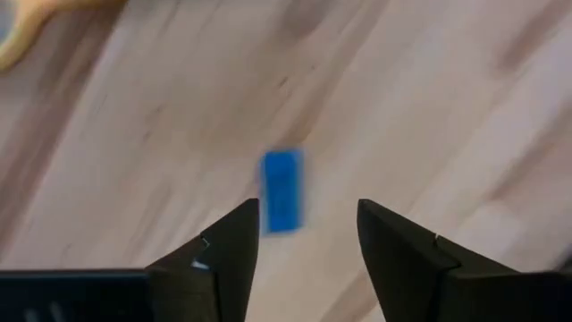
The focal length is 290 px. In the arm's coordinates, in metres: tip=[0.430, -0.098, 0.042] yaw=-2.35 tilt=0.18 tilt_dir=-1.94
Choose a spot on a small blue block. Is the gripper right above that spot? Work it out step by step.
Small blue block: at (283, 190)
Going straight down, the gripper lands at: (291, 172)
Offset right in the image ≈ -0.004 m
Offset up in the image ≈ -0.010 m
Image right, in the arm's axes = (cos(yaw), sin(yaw)) = (cos(-2.35), sin(-2.35)) = (-0.703, -0.711)
Image up, in the arm's axes = (-sin(yaw), cos(yaw)) = (0.711, -0.703)
Move = offset right · image right + offset up · image up = -0.004 · (-0.703, -0.711) + (-0.010) · (0.711, -0.703) = (-0.004, 0.010) m
Goal = tip + move = (0.430, -0.098) + (-0.004, 0.010) = (0.426, -0.088) m
Distance to move = √((-0.004)² + 0.010²) = 0.011 m
Lined up (within 0.02 m)? 0.011 < 0.02, so yes
